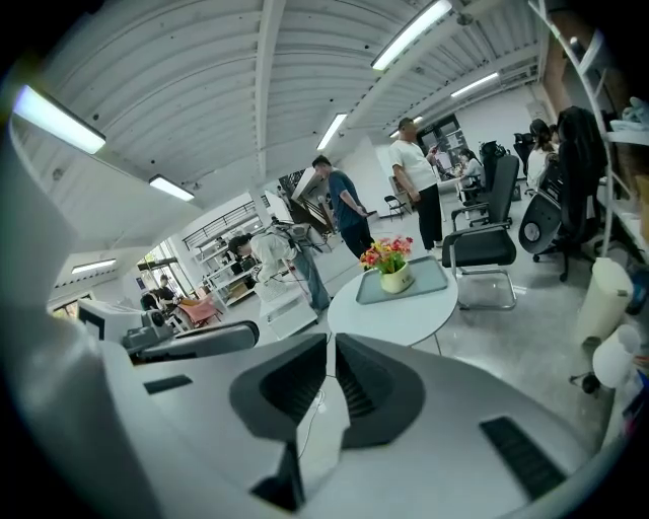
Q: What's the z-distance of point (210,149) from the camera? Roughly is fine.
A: 1.7 meters.
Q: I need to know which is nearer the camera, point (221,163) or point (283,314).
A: Point (283,314).
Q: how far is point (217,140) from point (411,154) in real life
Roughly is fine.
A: 2.7 meters.
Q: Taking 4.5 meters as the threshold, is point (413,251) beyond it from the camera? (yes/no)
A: No.
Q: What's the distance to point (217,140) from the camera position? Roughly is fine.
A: 1.7 meters.
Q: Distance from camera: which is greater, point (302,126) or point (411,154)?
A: Point (302,126).
